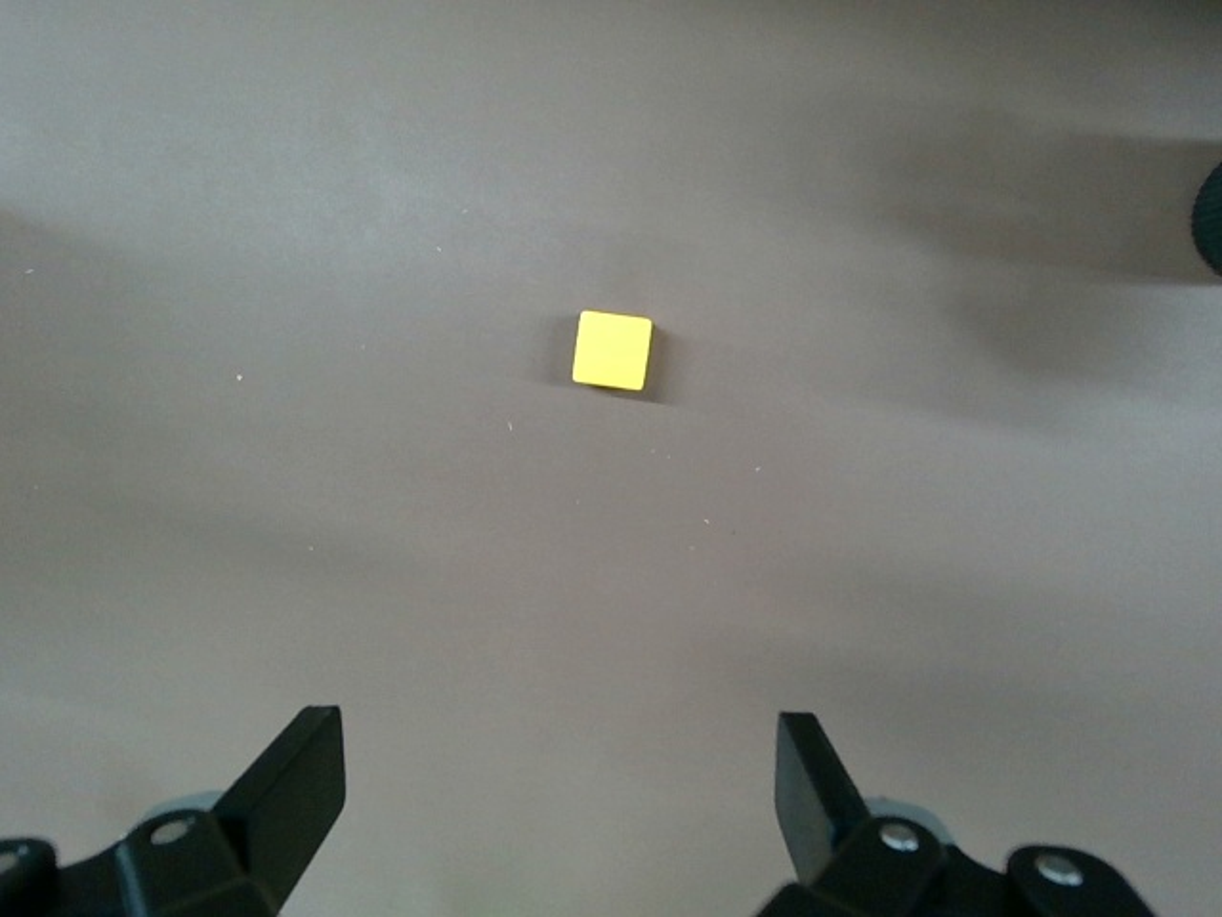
How wide does the hand have to open to take the block? Answer in a sentence. -> The real width of the block is roughly 1.9 inches.
